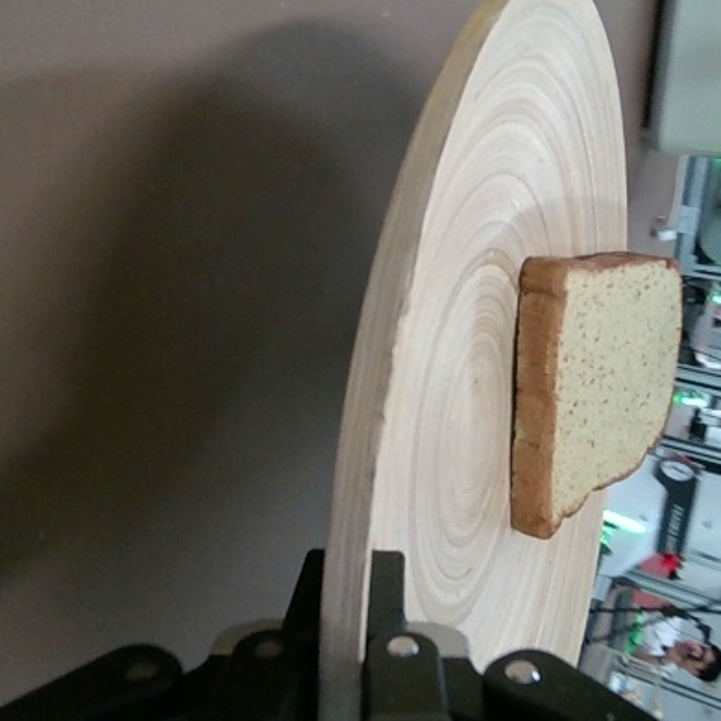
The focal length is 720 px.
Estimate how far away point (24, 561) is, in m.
0.182
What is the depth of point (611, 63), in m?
0.270
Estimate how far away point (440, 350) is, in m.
0.213
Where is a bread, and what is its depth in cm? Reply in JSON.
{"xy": [599, 315], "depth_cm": 29.9}
